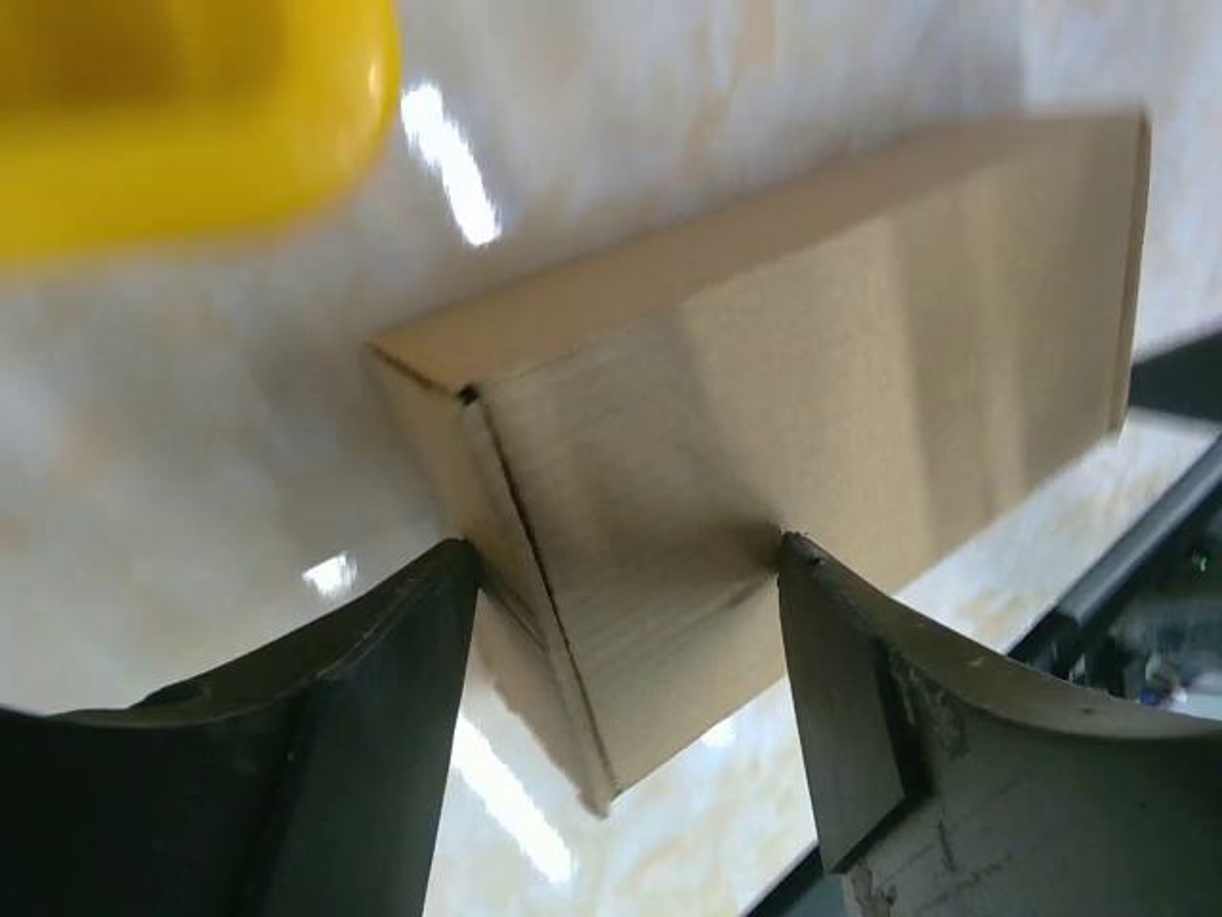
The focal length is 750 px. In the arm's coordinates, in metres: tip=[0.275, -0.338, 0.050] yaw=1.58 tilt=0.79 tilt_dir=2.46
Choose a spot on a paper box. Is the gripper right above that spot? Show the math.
Paper box: at (821, 365)
Where the gripper would land: (625, 555)
Error right in the picture ≈ 0.032 m
Error up in the picture ≈ 0.038 m
Picture right, in the arm's axes = (cos(yaw), sin(yaw)) = (cos(1.58), sin(1.58)) = (-0.009, 1.000)
Picture up, in the arm's axes = (-sin(yaw), cos(yaw)) = (-1.000, -0.009)
Move = error right × picture right + error up × picture up = 0.032 × (-0.009, 1.000) + 0.038 × (-1.000, -0.009) = (-0.038, 0.032) m
Goal = tip + move = (0.275, -0.338) + (-0.038, 0.032) = (0.237, -0.306) m
Length of the move = √((-0.038)² + 0.032²) = 0.050 m
Lined up (within 0.02 m)? 0.050 ≥ 0.02, so no
